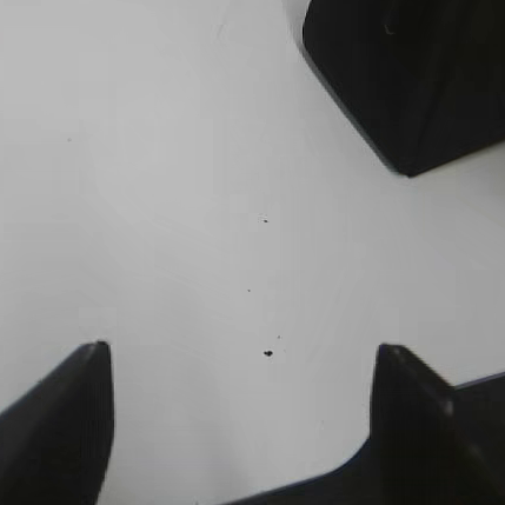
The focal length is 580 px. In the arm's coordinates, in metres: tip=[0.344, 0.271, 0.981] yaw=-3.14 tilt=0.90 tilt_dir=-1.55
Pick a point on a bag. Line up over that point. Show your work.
Bag: pixel (430, 61)
Spot straight below the gripper: (241, 500)
Offset right in the picture ≈ 0.110 m
Offset up in the picture ≈ 0.227 m
Picture right, in the arm's axes = (cos(yaw), sin(yaw)) = (cos(-3.14), sin(-3.14)) = (-1.000, -0.002)
Picture up, in the arm's axes = (-sin(yaw), cos(yaw)) = (0.002, -1.000)
Move = offset right × picture right + offset up × picture up = 0.110 × (-1.000, -0.002) + 0.227 × (0.002, -1.000) = (-0.110, -0.227) m
Target = tip + move = (0.344, 0.271) + (-0.110, -0.227) = (0.234, 0.044) m
Distance to move = √((-0.110)² + (-0.227)²) = 0.252 m
Lined up to begin with (within 0.02 m)? 0.252 ≥ 0.02, so no
